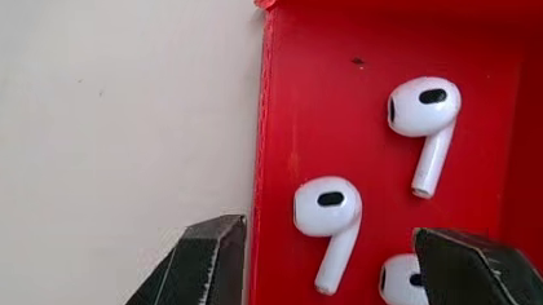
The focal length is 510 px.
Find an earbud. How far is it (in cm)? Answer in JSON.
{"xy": [424, 104], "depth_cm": 13.2}
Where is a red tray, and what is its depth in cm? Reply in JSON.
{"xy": [358, 26], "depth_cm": 13.4}
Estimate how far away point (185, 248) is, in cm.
7.9
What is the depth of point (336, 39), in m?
0.133
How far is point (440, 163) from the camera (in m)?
0.139
